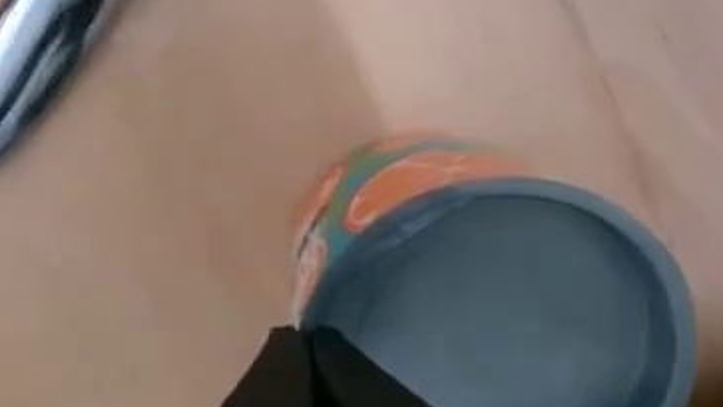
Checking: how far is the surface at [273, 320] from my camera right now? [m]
0.165

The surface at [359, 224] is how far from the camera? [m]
0.110

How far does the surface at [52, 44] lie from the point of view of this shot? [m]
0.137

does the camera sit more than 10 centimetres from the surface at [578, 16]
Yes.

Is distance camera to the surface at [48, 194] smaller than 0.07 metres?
No.

